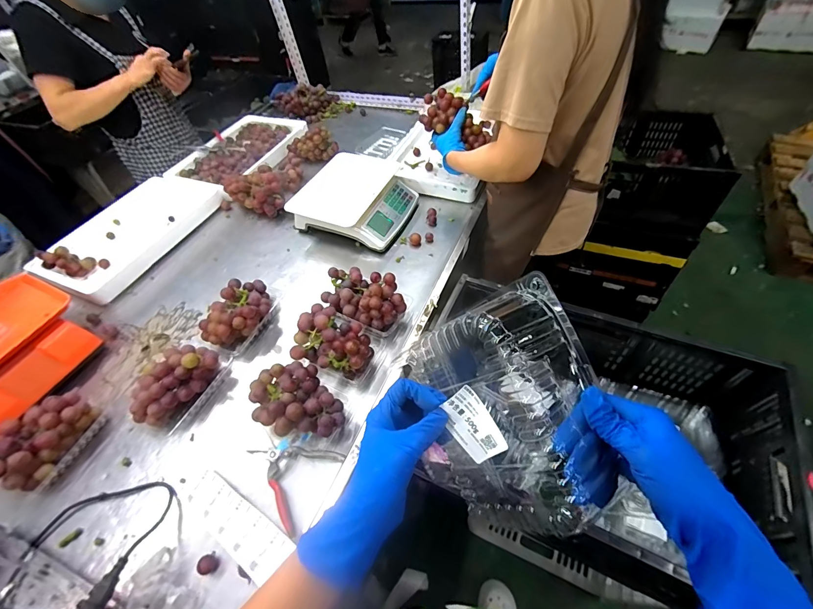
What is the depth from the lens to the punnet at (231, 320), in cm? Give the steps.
Edges: (262, 281), (215, 346)
Real span parallel to the image plane ≈ 17.3 cm
Span in the image = √((262 − 215)² + (346 − 281)²) = 80 px
Focal length ≈ 350 px
Depth = focal length × real span ÷ span in the image = 350 × 17.3 ÷ 80 = 75.7 cm
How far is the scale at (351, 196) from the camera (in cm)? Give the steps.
Edges: (304, 185), (412, 213)
Real span parallel to the image plane ≈ 30.4 cm
Span in the image = √((412 − 304)² + (213 − 185)²) = 112 px
Depth = focal length × real span ÷ span in the image = 350 × 30.4 ÷ 112 = 95.0 cm
